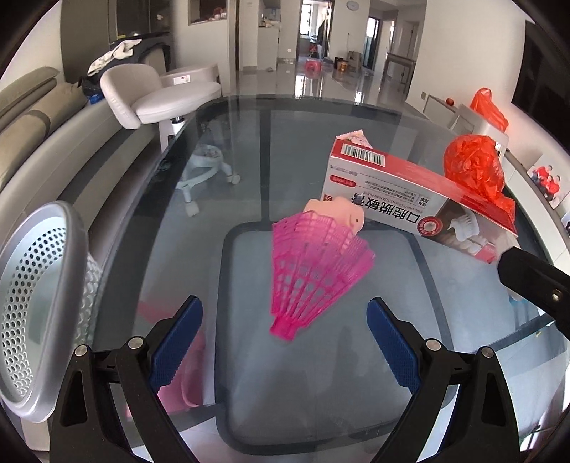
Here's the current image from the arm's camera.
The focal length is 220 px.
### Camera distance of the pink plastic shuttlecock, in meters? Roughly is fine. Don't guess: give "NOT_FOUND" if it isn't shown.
0.12

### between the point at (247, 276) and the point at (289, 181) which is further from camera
point at (289, 181)

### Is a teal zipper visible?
Nope.

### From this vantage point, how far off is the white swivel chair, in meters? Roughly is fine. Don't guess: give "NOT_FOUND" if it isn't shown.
0.50

